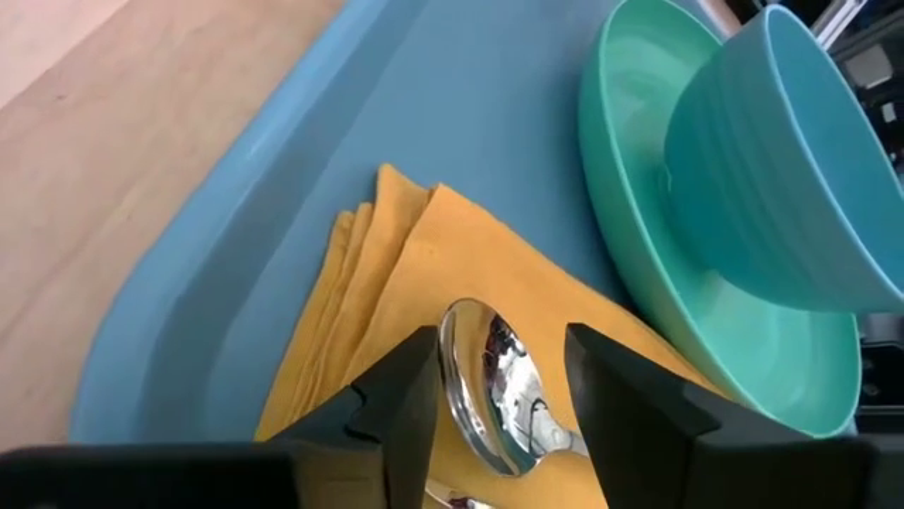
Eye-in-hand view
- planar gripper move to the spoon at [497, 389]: Right by 0.0 inches, down by 0.6 inches
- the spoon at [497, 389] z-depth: 4.5 inches
